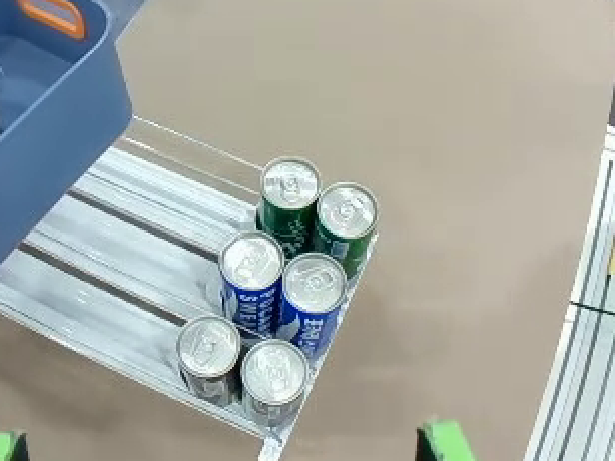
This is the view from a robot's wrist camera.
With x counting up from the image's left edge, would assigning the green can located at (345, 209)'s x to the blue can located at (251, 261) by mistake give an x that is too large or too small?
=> too large
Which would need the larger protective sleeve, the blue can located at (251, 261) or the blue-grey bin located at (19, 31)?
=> the blue-grey bin
